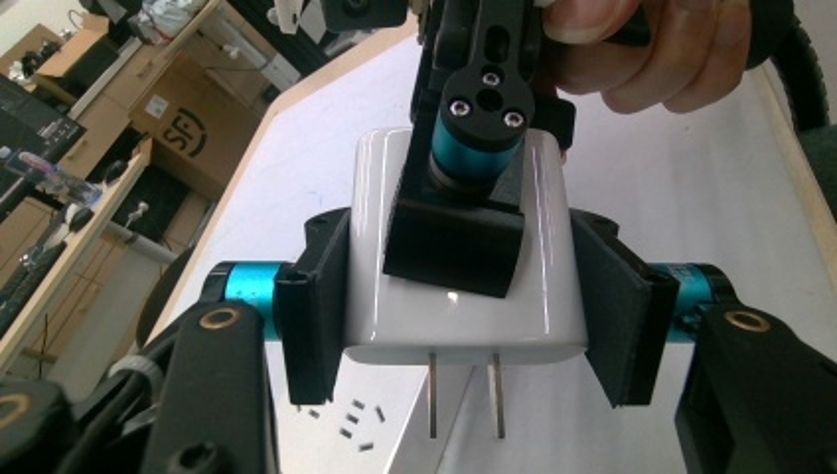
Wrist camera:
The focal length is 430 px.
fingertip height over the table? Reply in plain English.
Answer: The fingertips are 93 mm off the table.
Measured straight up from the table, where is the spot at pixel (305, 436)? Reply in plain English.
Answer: The spot at pixel (305, 436) is 30 mm above the table.
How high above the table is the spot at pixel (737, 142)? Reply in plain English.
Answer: The spot at pixel (737, 142) is 0 mm above the table.
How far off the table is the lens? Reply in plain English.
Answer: The camera is 172 mm above the table.
